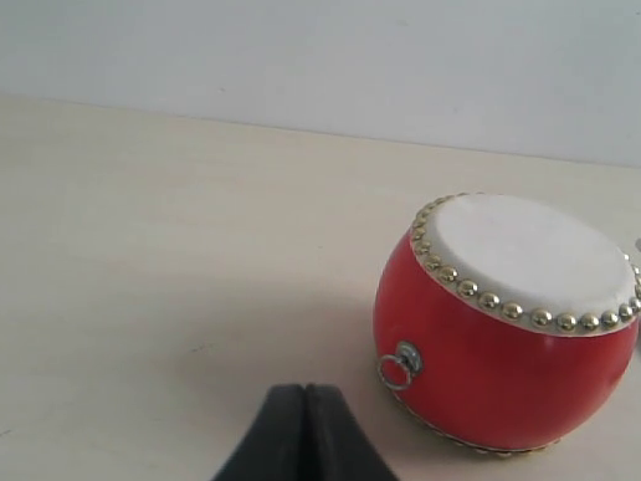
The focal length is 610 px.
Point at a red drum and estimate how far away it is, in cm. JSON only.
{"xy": [508, 333], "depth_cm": 28.4}
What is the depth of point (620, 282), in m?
0.306
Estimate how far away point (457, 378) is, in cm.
30.4
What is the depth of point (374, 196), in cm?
57.8
